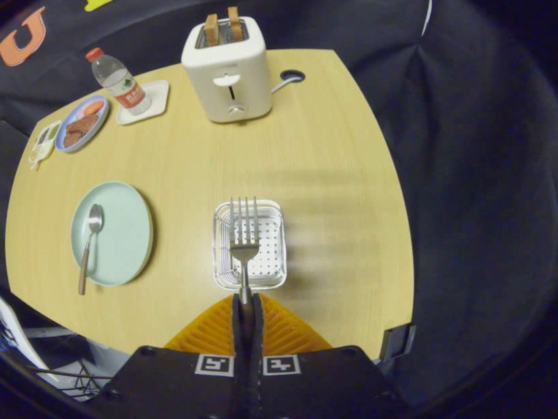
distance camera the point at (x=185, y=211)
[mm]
The camera is 326 mm from the point at (x=185, y=211).
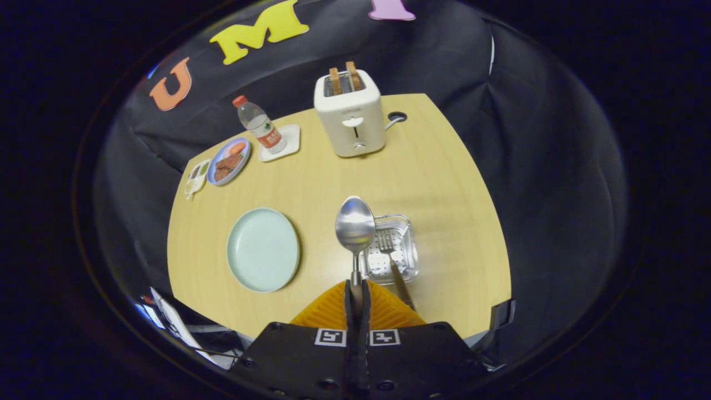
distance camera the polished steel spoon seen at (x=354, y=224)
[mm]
The camera is 162 mm from the polished steel spoon seen at (x=354, y=224).
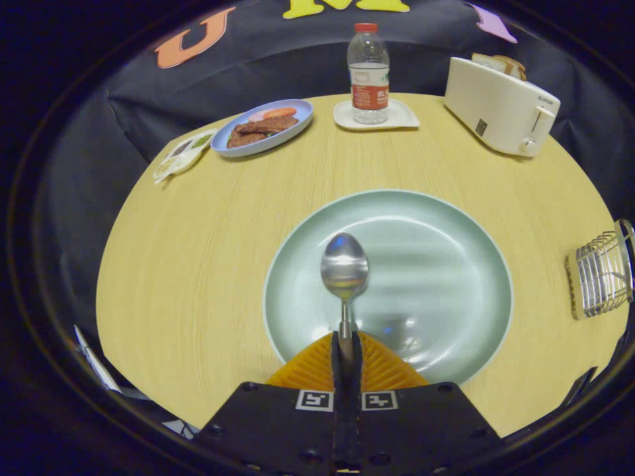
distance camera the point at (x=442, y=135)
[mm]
The camera is 266 mm from the point at (x=442, y=135).
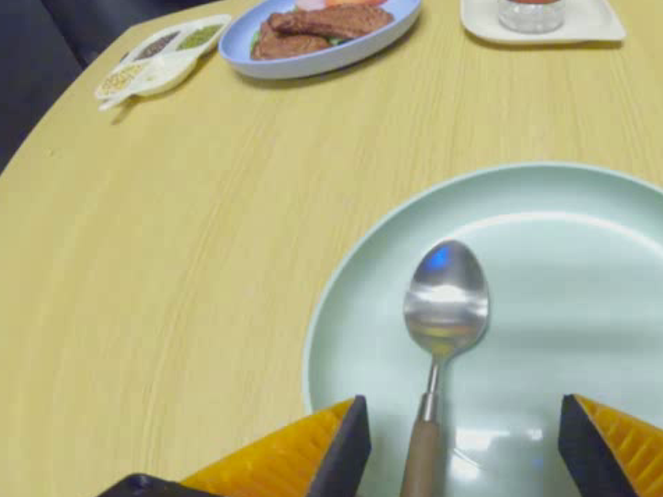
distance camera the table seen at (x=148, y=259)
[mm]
The camera is 282 mm from the table seen at (x=148, y=259).
